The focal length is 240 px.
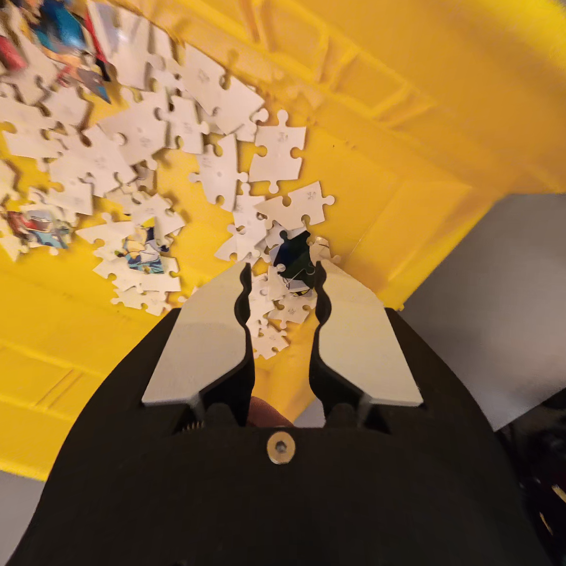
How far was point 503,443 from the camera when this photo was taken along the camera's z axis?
110.6 cm

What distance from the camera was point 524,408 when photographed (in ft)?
0.731

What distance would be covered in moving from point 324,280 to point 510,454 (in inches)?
65.38

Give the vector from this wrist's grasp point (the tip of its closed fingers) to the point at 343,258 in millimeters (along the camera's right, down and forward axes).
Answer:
(40, -6, 14)

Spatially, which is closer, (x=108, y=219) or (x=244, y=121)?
(x=244, y=121)

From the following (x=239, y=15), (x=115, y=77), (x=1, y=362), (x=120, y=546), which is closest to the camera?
(x=120, y=546)

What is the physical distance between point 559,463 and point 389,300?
1.876 metres

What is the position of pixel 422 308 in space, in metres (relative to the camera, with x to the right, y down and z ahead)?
(0.104, 0.019, 0.178)

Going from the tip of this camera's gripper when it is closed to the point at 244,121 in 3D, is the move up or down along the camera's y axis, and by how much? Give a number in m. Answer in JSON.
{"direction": "up", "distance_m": 0.072}

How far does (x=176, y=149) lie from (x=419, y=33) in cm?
12.6

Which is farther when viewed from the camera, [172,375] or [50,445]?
[50,445]

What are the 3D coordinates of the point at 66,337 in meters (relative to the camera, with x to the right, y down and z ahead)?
(-0.150, 0.038, 0.164)

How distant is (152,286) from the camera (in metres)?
0.174

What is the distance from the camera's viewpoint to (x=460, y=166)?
3.28 inches

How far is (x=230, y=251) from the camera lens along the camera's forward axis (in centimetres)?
15.6

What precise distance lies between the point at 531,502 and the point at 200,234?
4.940 feet

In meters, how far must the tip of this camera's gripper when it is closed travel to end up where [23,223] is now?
0.171

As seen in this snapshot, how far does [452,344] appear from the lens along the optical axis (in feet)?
0.630

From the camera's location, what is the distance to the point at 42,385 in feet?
0.462

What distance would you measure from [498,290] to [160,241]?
0.769 ft

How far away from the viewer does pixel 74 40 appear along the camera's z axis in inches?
4.22

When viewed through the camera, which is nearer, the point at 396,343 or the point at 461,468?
the point at 461,468

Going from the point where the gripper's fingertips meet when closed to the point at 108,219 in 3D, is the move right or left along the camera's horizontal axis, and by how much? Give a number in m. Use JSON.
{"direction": "left", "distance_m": 0.111}

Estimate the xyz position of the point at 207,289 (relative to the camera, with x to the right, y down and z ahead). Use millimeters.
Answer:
(-33, 3, 103)

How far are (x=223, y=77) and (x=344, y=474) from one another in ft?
0.515

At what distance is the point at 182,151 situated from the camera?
0.436ft

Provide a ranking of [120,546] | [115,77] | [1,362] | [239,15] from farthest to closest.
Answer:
[1,362]
[115,77]
[239,15]
[120,546]
